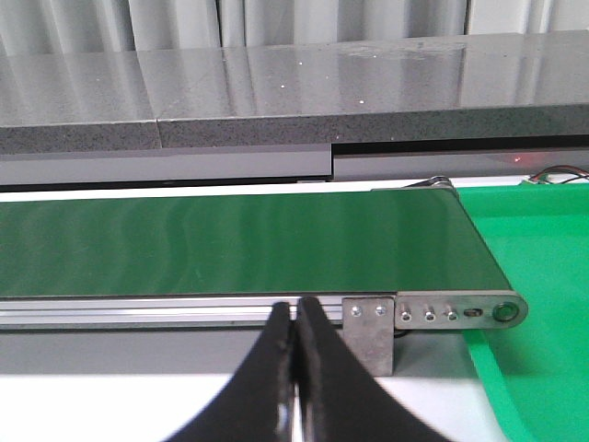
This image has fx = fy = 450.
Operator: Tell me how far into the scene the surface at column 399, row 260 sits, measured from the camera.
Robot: 32.6 cm.
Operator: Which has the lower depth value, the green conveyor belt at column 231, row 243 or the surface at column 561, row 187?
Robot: The green conveyor belt at column 231, row 243.
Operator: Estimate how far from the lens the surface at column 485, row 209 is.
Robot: 49.9 cm.
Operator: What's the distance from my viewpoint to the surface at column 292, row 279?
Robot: 31.4 cm.
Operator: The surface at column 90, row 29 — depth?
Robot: 117.9 cm.
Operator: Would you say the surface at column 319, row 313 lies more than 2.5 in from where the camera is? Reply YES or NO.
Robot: YES.
